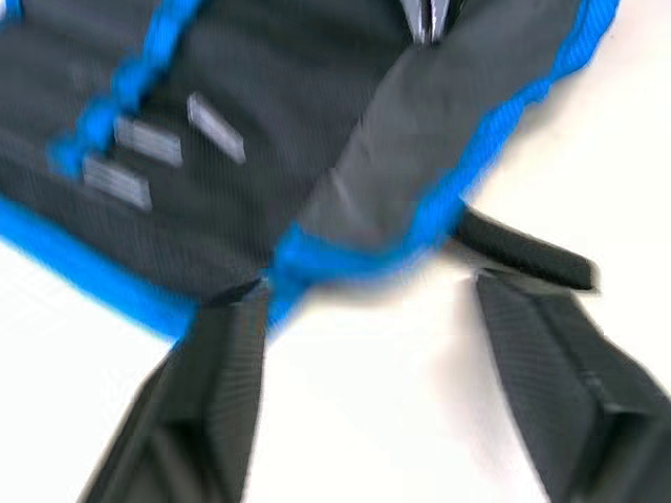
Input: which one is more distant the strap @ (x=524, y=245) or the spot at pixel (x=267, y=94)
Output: the spot at pixel (x=267, y=94)
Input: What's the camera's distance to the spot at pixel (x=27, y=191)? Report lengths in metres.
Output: 0.135 metres
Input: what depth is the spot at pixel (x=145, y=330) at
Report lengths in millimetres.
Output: 114 millimetres
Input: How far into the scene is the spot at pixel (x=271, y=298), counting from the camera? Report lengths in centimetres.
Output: 9.9 centimetres
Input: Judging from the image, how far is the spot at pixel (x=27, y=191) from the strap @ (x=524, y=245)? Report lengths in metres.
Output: 0.153 metres
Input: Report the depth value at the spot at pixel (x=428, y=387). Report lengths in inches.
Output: 3.9 inches
